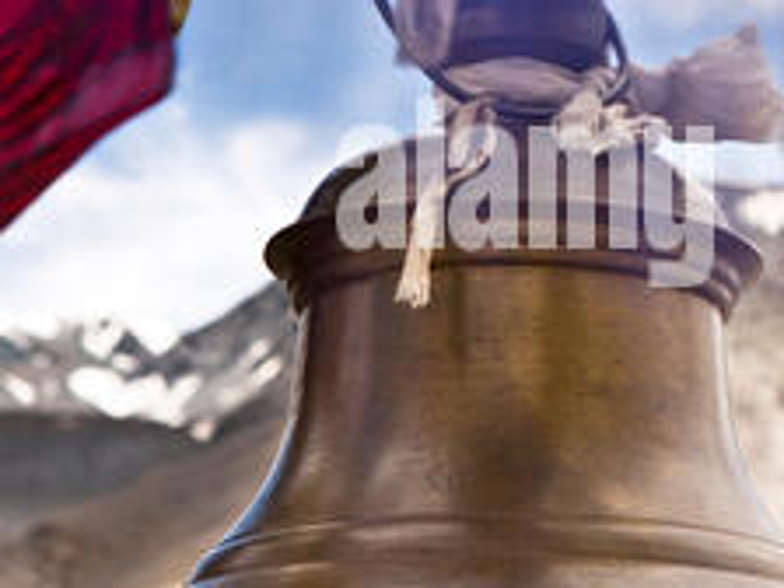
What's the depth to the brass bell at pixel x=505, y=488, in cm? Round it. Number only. 83
